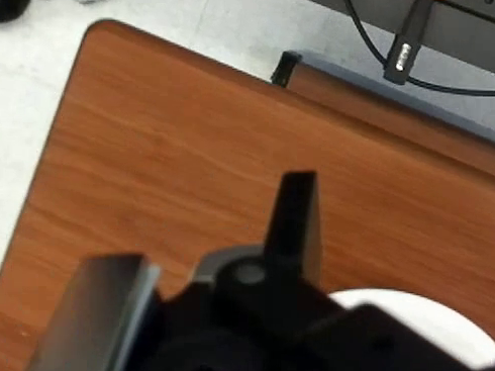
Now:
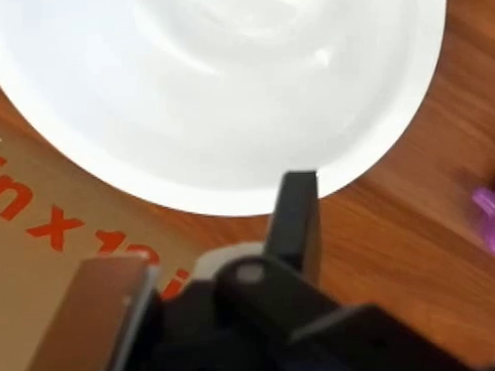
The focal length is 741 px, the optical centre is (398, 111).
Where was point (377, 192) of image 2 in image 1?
out of view
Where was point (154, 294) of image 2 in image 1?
on the gripper
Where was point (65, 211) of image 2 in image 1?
out of view
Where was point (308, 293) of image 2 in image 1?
on the gripper
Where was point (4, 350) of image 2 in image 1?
out of view
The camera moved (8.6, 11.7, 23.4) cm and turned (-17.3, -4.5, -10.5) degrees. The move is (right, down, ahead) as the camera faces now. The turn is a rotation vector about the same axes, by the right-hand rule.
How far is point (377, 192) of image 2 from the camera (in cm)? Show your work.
In image 1: out of view, so can't triangulate
Depth by eye ≈ 40.3 cm
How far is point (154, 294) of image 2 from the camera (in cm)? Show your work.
In image 1: it moves with the camera, so can't triangulate
Depth by eye ≈ 10.8 cm
